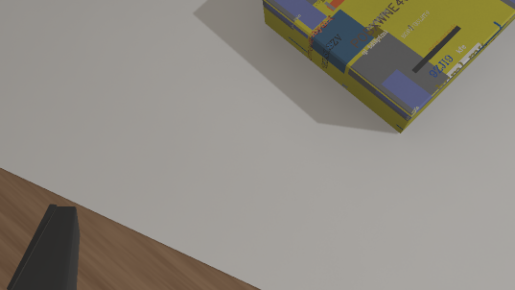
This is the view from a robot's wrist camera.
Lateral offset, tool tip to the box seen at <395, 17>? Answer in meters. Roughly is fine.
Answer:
right by 0.13 meters
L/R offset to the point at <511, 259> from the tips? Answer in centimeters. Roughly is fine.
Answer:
right by 17 centimeters
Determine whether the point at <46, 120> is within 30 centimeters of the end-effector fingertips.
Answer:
yes
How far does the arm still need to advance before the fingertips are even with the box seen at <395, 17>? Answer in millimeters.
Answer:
109 millimeters
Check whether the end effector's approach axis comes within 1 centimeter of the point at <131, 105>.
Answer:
no
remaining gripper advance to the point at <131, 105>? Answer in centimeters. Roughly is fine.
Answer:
12 centimeters
